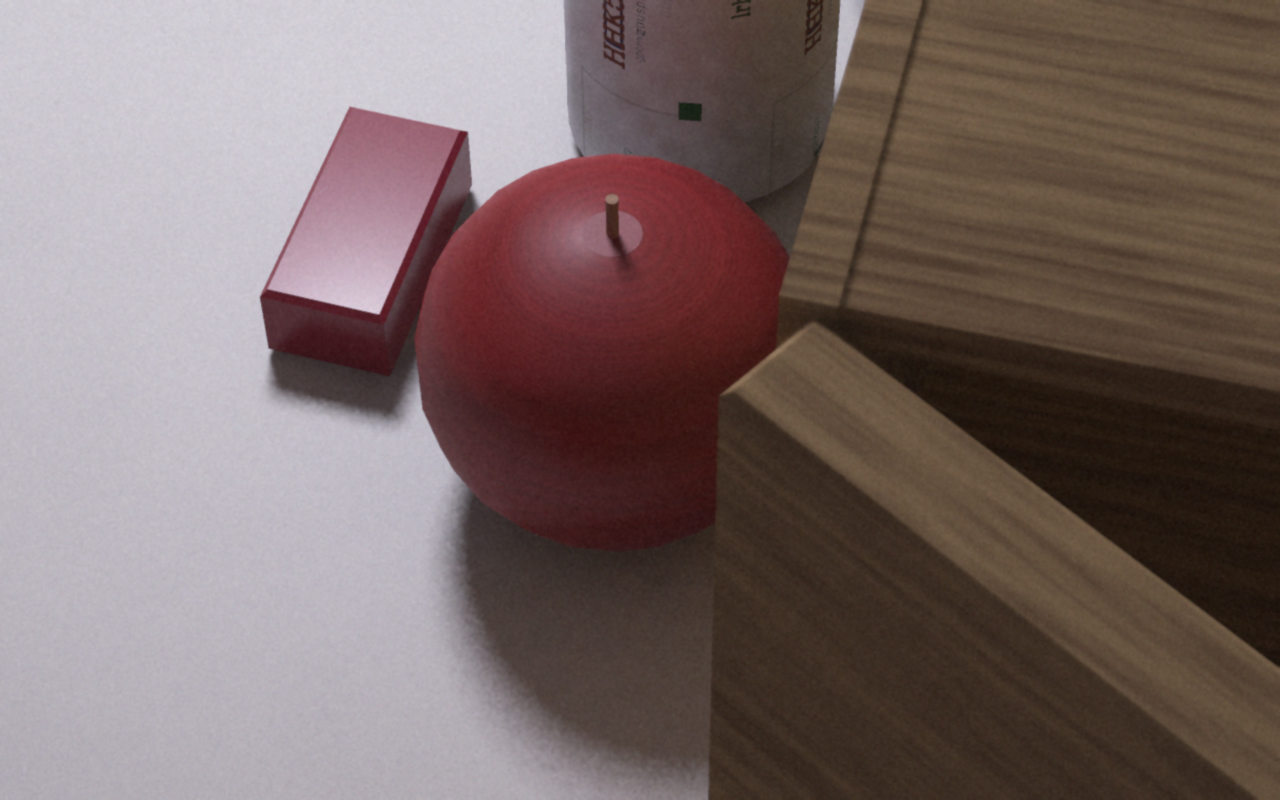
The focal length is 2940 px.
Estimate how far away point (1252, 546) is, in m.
0.447
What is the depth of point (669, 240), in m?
0.573
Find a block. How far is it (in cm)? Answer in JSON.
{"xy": [367, 241], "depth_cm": 64.3}
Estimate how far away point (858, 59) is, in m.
0.320
